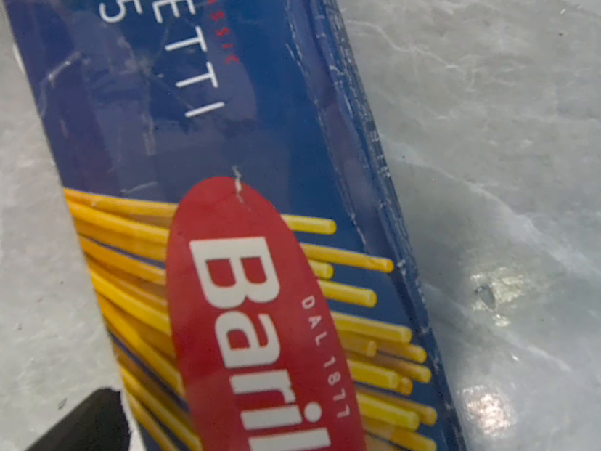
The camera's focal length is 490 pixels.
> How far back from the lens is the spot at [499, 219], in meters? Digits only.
0.146
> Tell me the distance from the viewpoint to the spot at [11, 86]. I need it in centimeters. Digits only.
14.9
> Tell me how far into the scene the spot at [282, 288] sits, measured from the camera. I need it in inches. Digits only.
4.4
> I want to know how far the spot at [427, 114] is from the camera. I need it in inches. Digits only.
5.6
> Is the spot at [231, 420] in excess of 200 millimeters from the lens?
no
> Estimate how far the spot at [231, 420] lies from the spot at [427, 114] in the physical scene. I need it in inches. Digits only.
3.6
